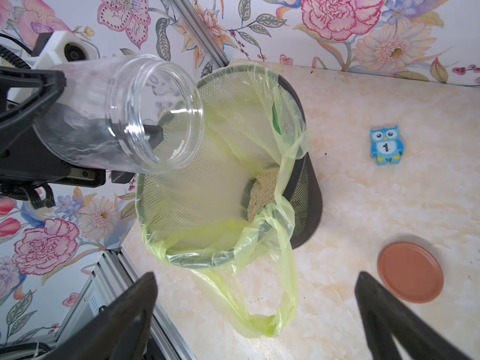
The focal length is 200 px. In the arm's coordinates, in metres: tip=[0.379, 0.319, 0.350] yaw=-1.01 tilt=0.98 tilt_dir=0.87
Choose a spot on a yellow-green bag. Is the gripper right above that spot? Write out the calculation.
Yellow-green bag: at (229, 249)
Where the gripper would land: (332, 280)
Gap right in the picture: about -0.056 m
Gap up in the picture: about 0.024 m
Picture right, in the arm's axes = (cos(yaw), sin(yaw)) = (cos(-1.01), sin(-1.01)) = (0.532, -0.847)
Picture up, in the arm's axes = (-sin(yaw), cos(yaw)) = (0.847, 0.532)
Move = gap right * picture right + gap up * picture up = -0.056 * (0.532, -0.847) + 0.024 * (0.847, 0.532) = (-0.009, 0.060) m
New position = tip + move = (0.379, 0.319) + (-0.009, 0.060) = (0.370, 0.379) m
Distance to move = sqrt((-0.009)^2 + 0.060^2) = 0.061 m
Lined up (within 0.02 m)? 0.061 >= 0.02, so no
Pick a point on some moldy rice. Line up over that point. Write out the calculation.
Moldy rice: at (262, 193)
Where the gripper would land: (332, 280)
Gap right in the picture: about -0.119 m
Gap up in the picture: about 0.161 m
Picture right, in the arm's axes = (cos(yaw), sin(yaw)) = (cos(-1.01), sin(-1.01)) = (0.532, -0.847)
Picture up, in the arm's axes = (-sin(yaw), cos(yaw)) = (0.847, 0.532)
Move = gap right * picture right + gap up * picture up = -0.119 * (0.532, -0.847) + 0.161 * (0.847, 0.532) = (0.073, 0.186) m
New position = tip + move = (0.379, 0.319) + (0.073, 0.186) = (0.452, 0.505) m
Distance to move = sqrt(0.073^2 + 0.186^2) = 0.200 m
Lined up to begin with (within 0.02 m)? 0.200 >= 0.02, so no
